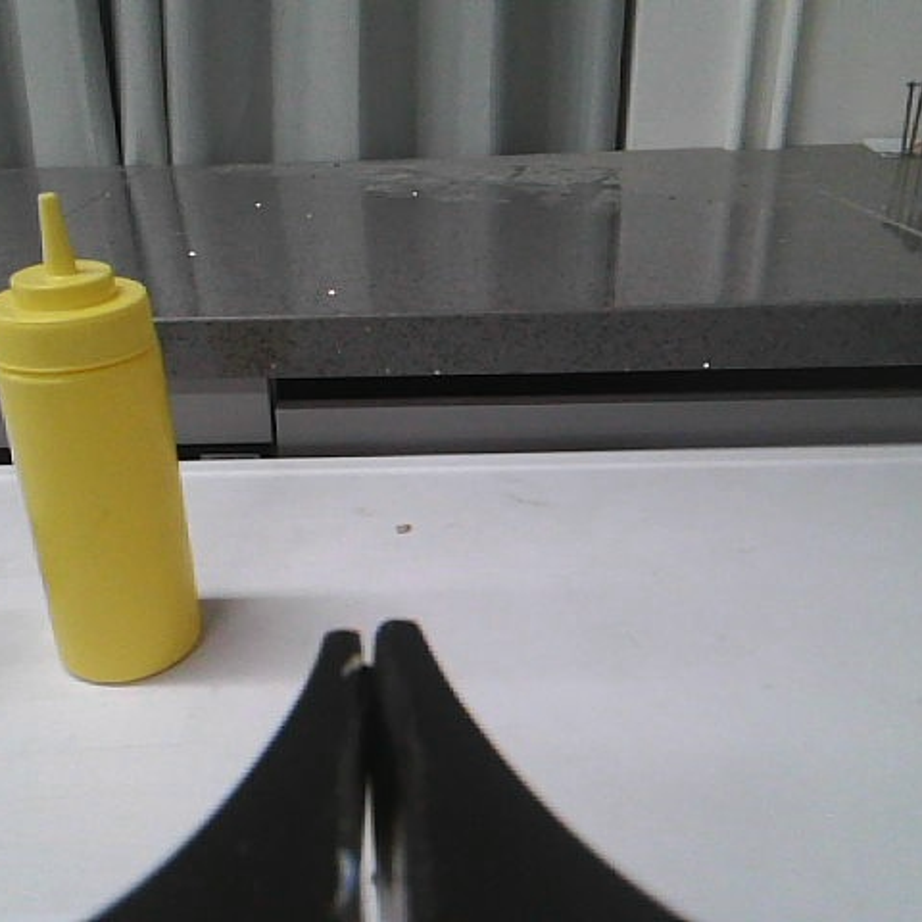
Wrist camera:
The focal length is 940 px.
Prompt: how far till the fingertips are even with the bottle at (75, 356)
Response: The bottle at (75, 356): 0.230 metres.

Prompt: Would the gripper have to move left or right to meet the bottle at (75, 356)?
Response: Left!

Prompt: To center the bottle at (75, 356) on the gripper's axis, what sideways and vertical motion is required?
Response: It's 0.110 metres left and 0.021 metres down.

